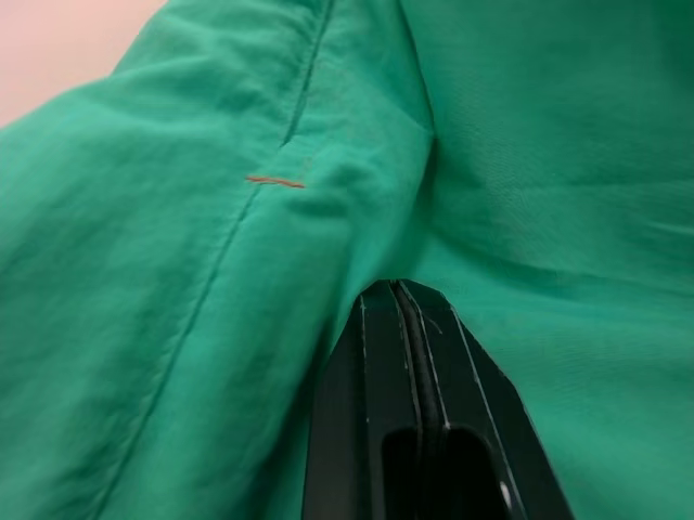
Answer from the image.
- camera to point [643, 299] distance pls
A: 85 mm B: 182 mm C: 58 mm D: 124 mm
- A: 85 mm
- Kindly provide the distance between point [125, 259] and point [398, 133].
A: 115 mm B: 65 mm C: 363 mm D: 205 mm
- B: 65 mm
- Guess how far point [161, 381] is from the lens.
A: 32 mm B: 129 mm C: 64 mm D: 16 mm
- C: 64 mm
